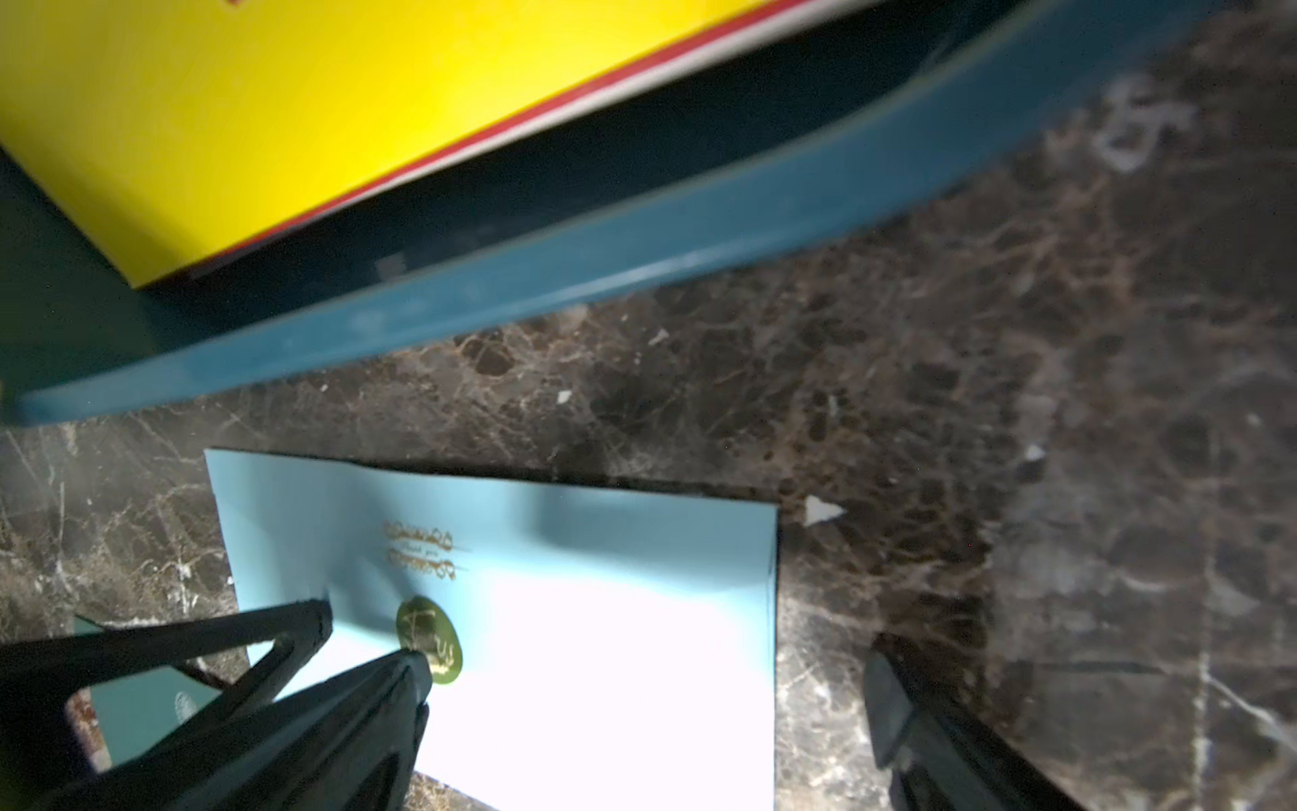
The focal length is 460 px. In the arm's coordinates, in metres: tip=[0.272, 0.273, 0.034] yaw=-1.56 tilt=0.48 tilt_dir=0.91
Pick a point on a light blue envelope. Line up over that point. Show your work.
Light blue envelope: at (605, 595)
Going straight down, the gripper lands at: (678, 615)
Gap right in the picture ≈ -0.021 m
Gap up in the picture ≈ 0.001 m
Picture right, in the arm's axes = (cos(yaw), sin(yaw)) = (cos(-1.56), sin(-1.56)) = (0.011, -1.000)
Picture up, in the arm's axes = (-sin(yaw), cos(yaw)) = (1.000, 0.011)
Move = gap right × picture right + gap up × picture up = -0.021 × (0.011, -1.000) + 0.001 × (1.000, 0.011) = (0.001, 0.021) m
Goal = tip + move = (0.272, 0.273) + (0.001, 0.021) = (0.273, 0.294) m
Length of the move = √(0.001² + 0.021²) = 0.021 m
Lined up before the move (within 0.02 m)? 0.021 ≥ 0.02, so no
